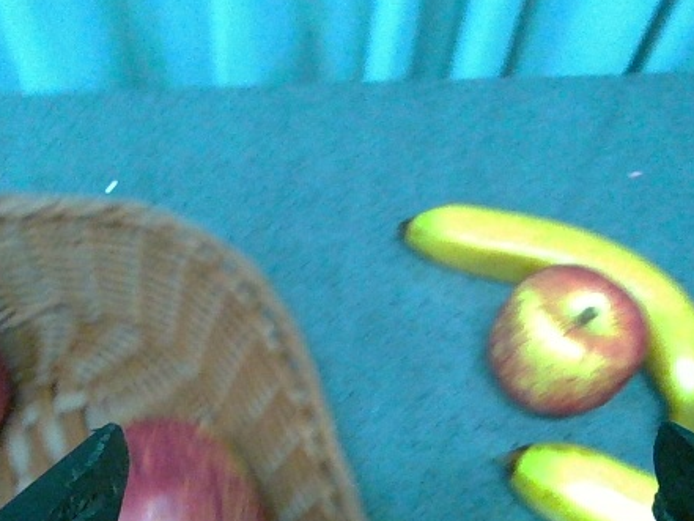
With x increasing rightward, is the step dx from the image centre to the curved banana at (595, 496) positive?
A. no
B. yes
Answer:
B. yes
If you stood in front of the camera looking at it, would the apple basket at (123, 315) be on your left?
A. yes
B. no
Answer:
B. no
